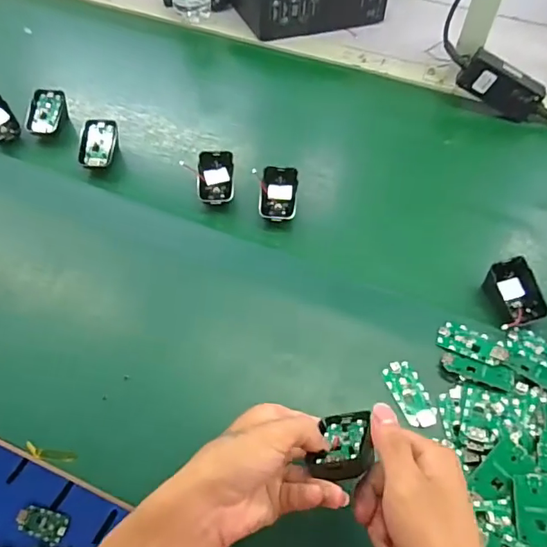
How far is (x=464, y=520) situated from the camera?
11.25 inches

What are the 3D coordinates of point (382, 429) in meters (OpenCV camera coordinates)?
(0.073, 0.105, 0.323)

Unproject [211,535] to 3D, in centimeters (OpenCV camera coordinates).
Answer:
(-3.9, 16.4, 30.0)

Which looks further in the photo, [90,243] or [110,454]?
[90,243]

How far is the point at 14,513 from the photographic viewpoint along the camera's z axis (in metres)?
0.608

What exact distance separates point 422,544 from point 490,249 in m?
0.737

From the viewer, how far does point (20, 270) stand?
53.9 centimetres

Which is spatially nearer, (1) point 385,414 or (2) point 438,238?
(1) point 385,414

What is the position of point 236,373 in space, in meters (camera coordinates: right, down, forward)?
(-0.037, 0.102, 0.492)

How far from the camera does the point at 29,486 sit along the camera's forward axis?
62.6cm

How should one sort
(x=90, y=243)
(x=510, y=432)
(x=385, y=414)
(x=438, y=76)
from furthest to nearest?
(x=438, y=76), (x=90, y=243), (x=510, y=432), (x=385, y=414)

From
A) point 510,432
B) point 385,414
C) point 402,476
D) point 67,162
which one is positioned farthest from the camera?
point 67,162

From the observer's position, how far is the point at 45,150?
67.5 cm

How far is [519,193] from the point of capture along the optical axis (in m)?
0.831

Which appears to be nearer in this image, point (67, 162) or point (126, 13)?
point (67, 162)

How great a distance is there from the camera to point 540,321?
51.2 centimetres

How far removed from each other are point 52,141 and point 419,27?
2.144 feet

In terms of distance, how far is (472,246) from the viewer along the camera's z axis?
3.040 feet

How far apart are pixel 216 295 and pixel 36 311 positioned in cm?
19.1

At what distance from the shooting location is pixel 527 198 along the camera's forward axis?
32.58 inches

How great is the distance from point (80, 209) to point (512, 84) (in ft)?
2.001

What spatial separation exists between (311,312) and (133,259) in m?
0.215

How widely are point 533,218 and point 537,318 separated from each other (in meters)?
0.401
